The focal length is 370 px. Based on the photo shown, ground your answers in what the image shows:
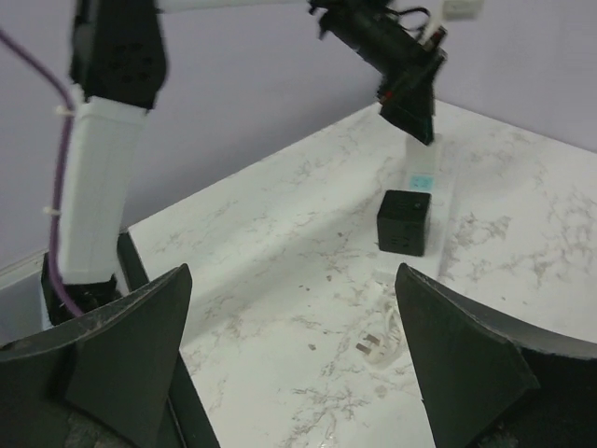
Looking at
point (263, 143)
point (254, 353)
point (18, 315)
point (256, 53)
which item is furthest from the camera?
point (263, 143)

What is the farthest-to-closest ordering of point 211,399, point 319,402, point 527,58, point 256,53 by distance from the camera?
point 256,53, point 527,58, point 211,399, point 319,402

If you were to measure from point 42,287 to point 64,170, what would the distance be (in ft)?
0.44

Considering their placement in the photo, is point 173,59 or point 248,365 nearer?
point 248,365

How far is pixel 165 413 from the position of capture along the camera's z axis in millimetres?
406

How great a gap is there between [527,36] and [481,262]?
404 mm

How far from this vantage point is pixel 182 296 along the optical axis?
0.14 m

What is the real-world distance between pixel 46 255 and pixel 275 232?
0.31 metres

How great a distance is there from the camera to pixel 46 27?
524 millimetres

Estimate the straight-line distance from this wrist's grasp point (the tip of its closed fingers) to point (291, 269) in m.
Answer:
0.39

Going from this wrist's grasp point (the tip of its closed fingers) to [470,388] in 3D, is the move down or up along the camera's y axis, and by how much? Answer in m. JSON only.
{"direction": "down", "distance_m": 0.018}

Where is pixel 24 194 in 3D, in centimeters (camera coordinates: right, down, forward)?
(-46.5, -5.2, 61.6)

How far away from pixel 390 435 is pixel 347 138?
0.57 m

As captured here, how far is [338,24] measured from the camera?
449 millimetres

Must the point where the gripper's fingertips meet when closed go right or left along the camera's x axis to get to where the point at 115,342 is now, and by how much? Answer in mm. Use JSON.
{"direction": "left", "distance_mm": 43}

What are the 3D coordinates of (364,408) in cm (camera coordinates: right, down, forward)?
(7.0, 19.0, 37.5)

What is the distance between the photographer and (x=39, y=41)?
0.53 metres

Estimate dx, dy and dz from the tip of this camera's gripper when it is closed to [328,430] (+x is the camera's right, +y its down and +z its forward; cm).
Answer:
(3.4, 18.7, 21.7)

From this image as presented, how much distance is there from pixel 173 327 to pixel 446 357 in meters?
0.09

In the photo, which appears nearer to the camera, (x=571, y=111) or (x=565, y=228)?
(x=565, y=228)

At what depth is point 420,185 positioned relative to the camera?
56.8 centimetres

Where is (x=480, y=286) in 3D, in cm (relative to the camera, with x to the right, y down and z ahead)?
(23.0, 7.7, 45.3)

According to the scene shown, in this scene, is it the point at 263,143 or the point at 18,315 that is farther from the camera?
the point at 263,143

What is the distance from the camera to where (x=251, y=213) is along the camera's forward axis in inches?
25.30

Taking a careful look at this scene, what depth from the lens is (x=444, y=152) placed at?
2.045ft

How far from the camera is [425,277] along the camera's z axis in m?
0.13

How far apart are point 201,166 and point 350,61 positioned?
1.354 feet
